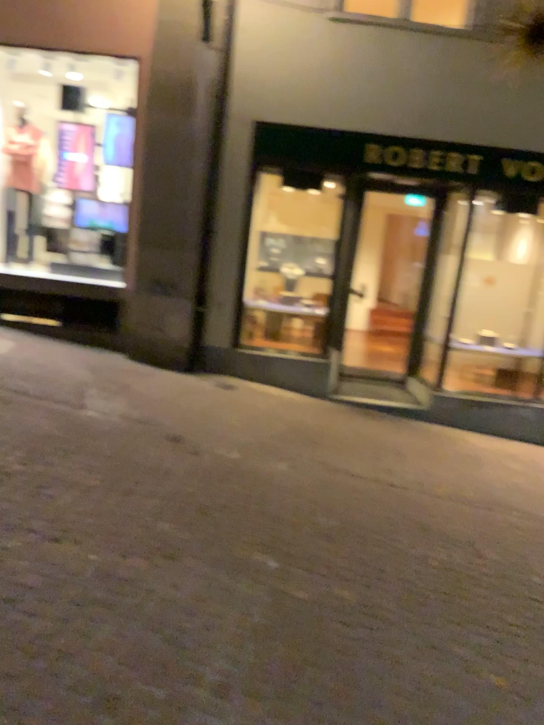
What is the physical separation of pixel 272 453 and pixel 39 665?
9.90 ft

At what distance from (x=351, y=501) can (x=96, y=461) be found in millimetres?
1674

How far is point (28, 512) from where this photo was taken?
9.37ft

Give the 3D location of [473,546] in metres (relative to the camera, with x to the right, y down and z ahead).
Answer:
(1.25, 1.19, 3.78)

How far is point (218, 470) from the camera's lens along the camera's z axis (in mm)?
4121

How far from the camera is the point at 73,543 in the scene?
266 centimetres

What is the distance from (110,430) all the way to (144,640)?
2.42m

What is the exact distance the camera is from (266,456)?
15.4ft

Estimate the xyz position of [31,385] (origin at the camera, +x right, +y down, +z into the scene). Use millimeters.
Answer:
(-1935, 247, 4918)

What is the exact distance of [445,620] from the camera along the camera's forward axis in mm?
2809

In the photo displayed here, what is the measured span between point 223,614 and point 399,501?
2.18 m

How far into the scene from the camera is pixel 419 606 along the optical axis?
2.88 metres

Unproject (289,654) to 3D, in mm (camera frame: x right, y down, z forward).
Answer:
(67, 1107, 2250)

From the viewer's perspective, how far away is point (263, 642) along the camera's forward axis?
228 centimetres

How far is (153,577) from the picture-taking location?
2.54 metres

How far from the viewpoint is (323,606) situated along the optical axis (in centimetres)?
266

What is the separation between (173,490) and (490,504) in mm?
2515
